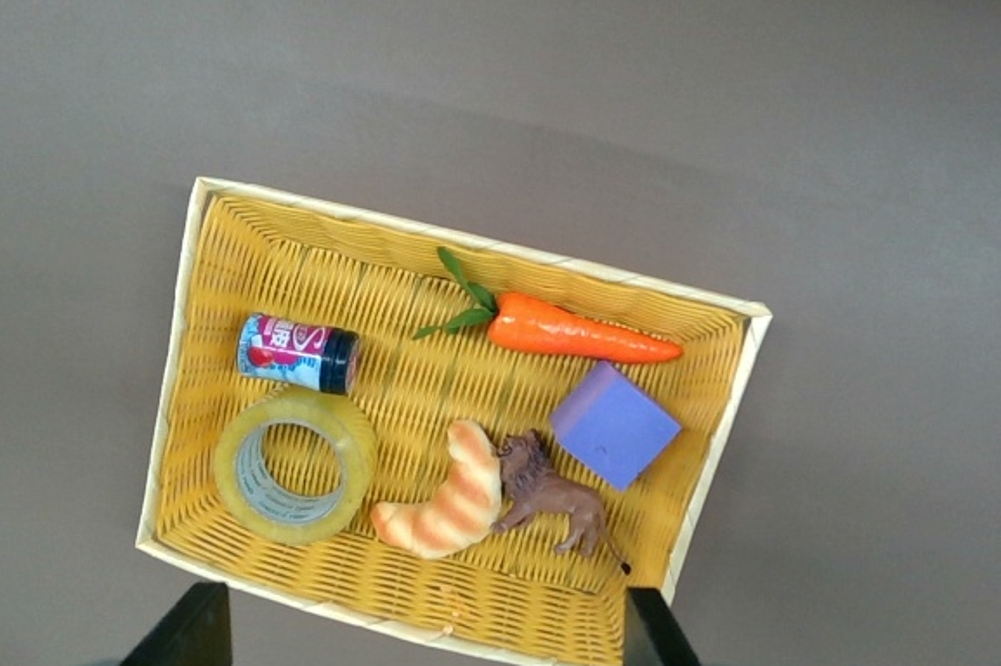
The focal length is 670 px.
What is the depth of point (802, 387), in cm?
50.7
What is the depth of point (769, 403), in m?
0.510
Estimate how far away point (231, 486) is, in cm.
49.0
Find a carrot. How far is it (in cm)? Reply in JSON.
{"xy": [529, 325], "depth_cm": 47.3}
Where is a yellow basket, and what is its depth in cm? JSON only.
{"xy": [274, 252], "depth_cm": 50.4}
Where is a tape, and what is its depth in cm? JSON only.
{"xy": [274, 512], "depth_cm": 50.7}
